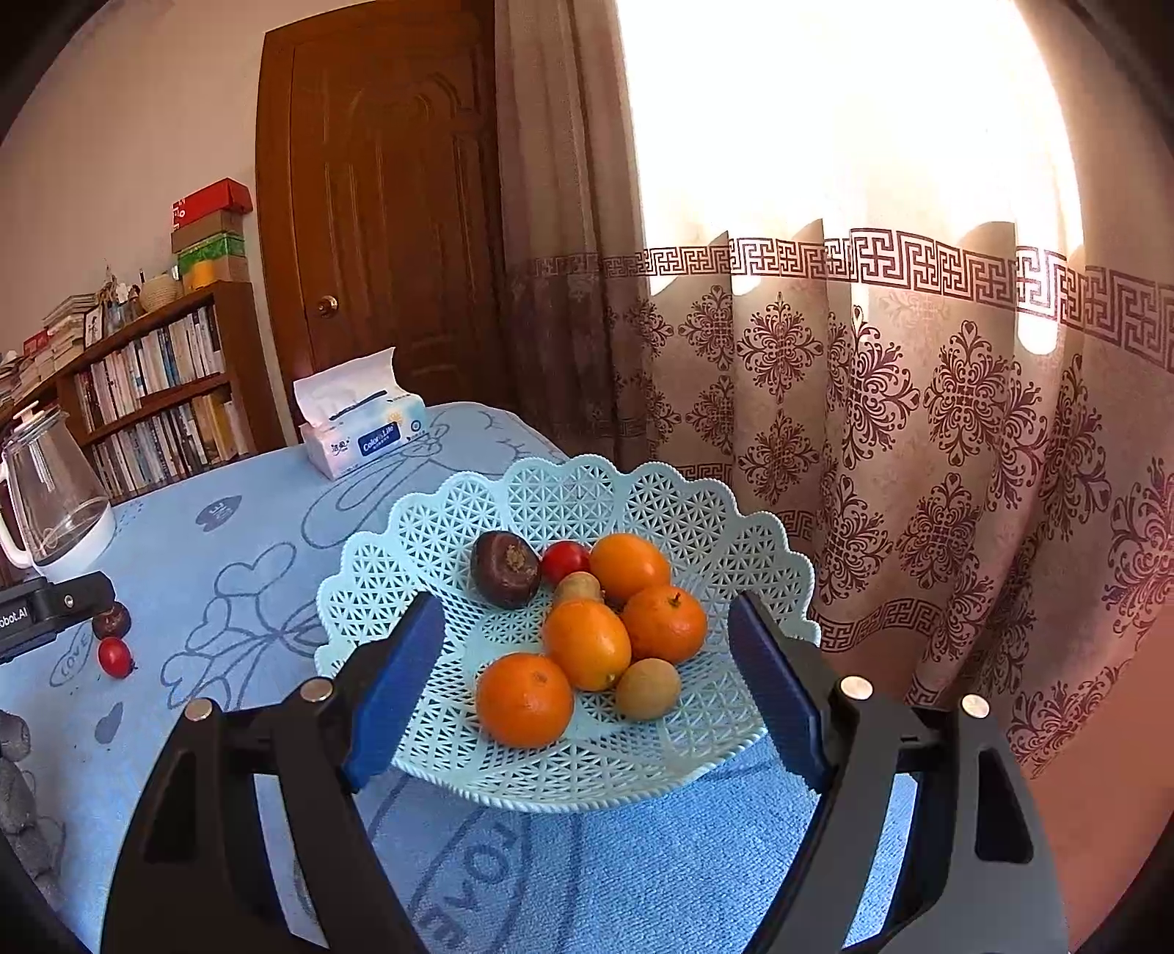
Q: Distance of the cherry tomato at (564, 558) from the lens (millimetres)?
A: From the lens, the cherry tomato at (564, 558) is about 243 mm away.
Q: How broad is the dark brown fruit at (503, 564) (millimetres)?
A: Side to side, the width of the dark brown fruit at (503, 564) is about 36 mm.
Q: Which is closer: the tissue box at (381, 425), the dark brown fruit at (503, 564)?
A: When the tissue box at (381, 425) and the dark brown fruit at (503, 564) are compared by distance to the camera, the closer is the dark brown fruit.
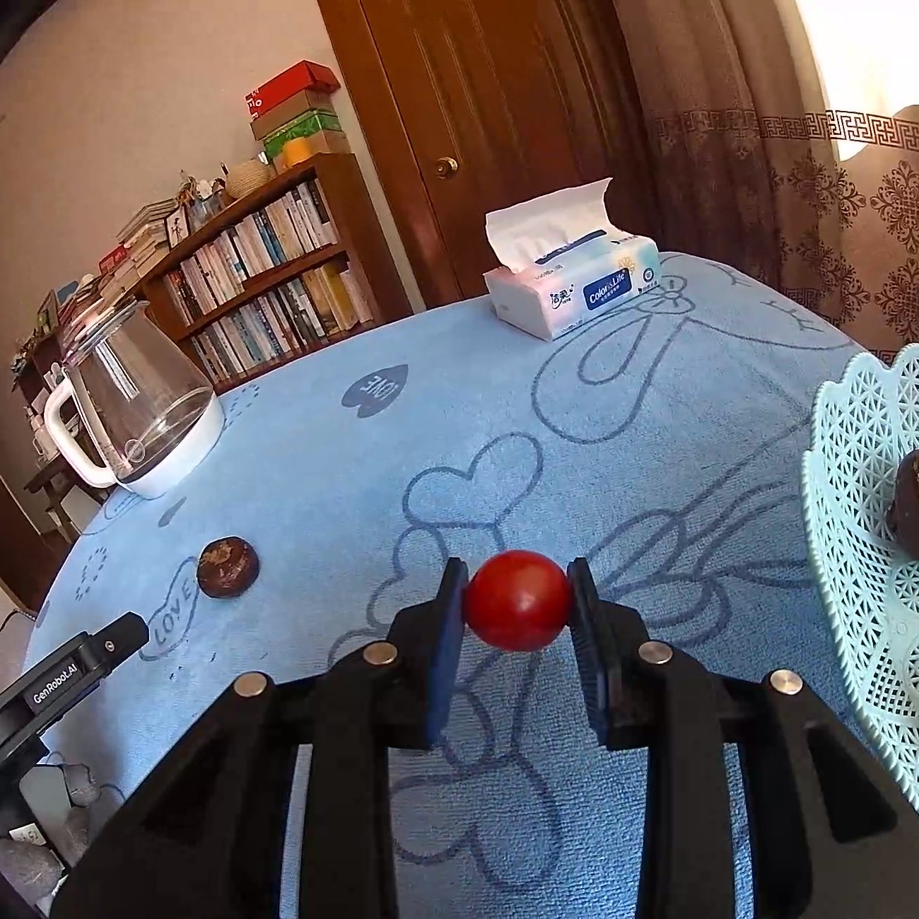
Q: Distance of the small red tomato at (516, 601) from the lens (millimetres)?
A: From the lens, the small red tomato at (516, 601) is about 103 mm away.
Q: How broad is the small red tomato at (516, 601) (millimetres)?
A: Side to side, the width of the small red tomato at (516, 601) is about 27 mm.
Q: Which is closer: the tissue pack, the dark brown fruit at (229, 563)?
A: When the tissue pack and the dark brown fruit at (229, 563) are compared by distance to the camera, the closer is the dark brown fruit.
